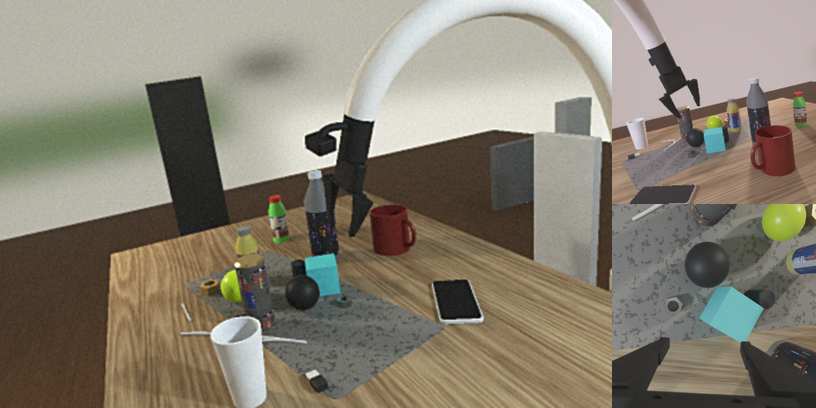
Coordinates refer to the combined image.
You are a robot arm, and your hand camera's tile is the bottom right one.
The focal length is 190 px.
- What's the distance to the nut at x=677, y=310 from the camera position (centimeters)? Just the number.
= 29.3
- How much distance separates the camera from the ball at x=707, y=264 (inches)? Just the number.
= 9.8
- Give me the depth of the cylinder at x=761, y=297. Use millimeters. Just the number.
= 293
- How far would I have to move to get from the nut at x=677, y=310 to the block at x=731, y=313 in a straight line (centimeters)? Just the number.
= 8.5
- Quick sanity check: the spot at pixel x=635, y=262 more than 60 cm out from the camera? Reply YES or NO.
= NO
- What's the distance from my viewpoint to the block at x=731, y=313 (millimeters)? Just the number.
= 270
